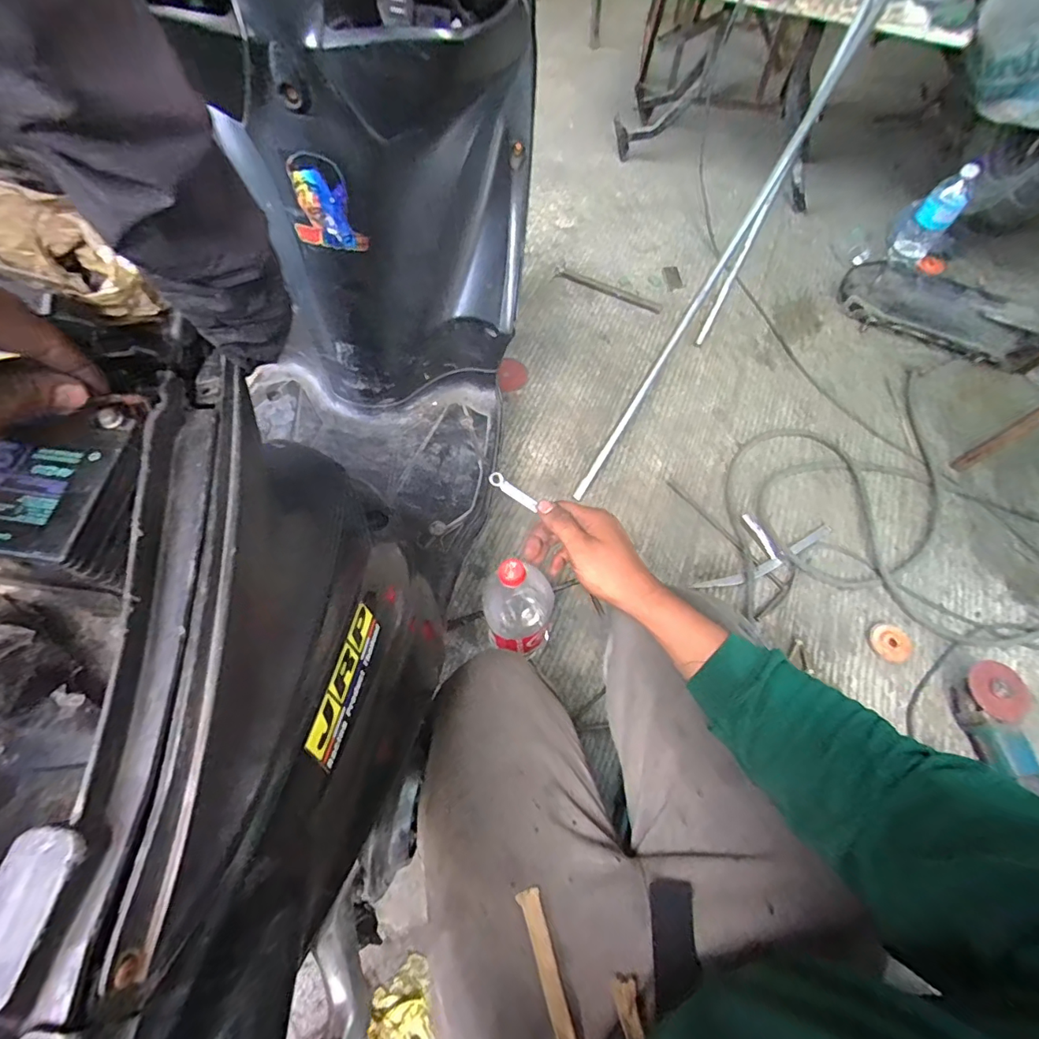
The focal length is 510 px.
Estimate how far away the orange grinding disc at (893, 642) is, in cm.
88.2
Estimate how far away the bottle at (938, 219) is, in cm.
119.6
